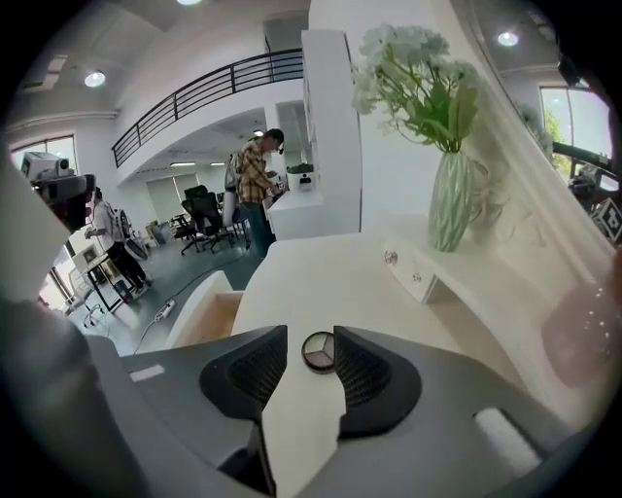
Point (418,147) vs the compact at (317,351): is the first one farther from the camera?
Yes.
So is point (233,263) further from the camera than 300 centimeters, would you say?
No.
